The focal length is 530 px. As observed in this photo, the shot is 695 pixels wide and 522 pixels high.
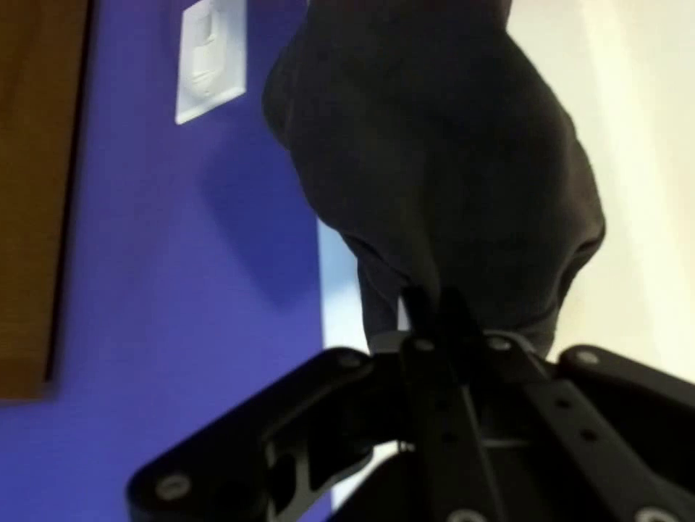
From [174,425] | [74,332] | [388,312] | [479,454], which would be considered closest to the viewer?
[479,454]

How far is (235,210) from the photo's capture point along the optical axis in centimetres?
41.3

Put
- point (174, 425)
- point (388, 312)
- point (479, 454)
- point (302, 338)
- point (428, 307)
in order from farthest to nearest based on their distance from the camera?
point (174, 425)
point (302, 338)
point (388, 312)
point (428, 307)
point (479, 454)

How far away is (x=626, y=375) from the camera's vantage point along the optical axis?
115 mm

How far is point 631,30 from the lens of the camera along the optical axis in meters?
0.305

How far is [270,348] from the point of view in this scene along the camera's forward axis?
0.367 metres

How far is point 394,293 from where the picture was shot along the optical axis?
0.177 metres

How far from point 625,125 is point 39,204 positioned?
1.640 feet

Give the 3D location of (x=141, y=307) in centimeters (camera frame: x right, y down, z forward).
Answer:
(-17.5, 3.9, 44.8)

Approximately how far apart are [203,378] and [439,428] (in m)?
0.331

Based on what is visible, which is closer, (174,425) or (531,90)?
(531,90)

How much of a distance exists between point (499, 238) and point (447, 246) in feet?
0.054

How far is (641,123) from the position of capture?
29.5 cm

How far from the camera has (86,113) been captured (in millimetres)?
563

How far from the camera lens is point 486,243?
6.72 inches

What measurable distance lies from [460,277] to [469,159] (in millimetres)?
38

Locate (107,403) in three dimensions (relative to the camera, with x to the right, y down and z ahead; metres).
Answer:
(-0.203, 0.120, 0.443)

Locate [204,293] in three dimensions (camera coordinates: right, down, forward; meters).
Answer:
(-0.112, 0.026, 0.411)

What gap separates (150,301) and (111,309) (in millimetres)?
52

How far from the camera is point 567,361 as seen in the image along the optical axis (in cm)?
12.2

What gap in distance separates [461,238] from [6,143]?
0.491 metres

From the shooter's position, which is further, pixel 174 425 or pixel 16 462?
pixel 16 462
